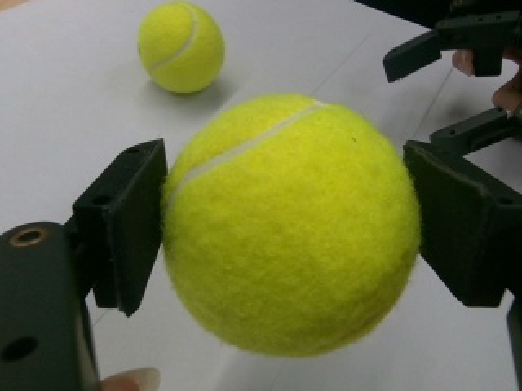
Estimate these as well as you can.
the tennis ball located at (291, 209) observed depth (cm) ... 7.5
the tennis ball located at (291, 209) width (cm) ... 6.3
